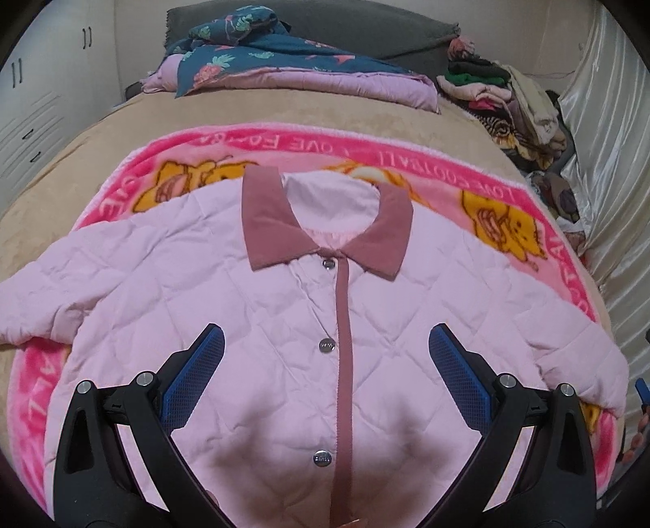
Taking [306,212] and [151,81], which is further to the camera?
[151,81]

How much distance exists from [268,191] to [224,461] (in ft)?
0.944

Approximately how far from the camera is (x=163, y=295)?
0.212 metres

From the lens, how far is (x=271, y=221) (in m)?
0.279

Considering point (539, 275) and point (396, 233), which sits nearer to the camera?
point (396, 233)

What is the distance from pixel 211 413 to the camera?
0.513 feet

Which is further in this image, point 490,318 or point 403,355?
point 490,318

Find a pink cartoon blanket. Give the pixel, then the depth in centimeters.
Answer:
(508, 195), 49.5 centimeters

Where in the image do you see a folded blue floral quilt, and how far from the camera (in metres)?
(260, 61), 0.809 metres

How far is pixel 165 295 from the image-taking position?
8.37 inches

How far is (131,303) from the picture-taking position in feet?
0.640

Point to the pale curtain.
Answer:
(609, 142)

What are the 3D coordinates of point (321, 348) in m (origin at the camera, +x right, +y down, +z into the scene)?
(-0.003, 0.078, 0.207)

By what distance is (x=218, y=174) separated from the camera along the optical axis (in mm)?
390

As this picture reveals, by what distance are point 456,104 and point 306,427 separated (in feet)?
5.891

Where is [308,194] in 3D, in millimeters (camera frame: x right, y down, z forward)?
(-22, -83, 318)

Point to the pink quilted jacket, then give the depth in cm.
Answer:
(183,275), 23.0 cm

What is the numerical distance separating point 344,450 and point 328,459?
0.015m

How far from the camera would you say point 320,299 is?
240 millimetres

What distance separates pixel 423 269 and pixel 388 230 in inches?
2.45

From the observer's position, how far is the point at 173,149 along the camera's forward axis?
1.352ft
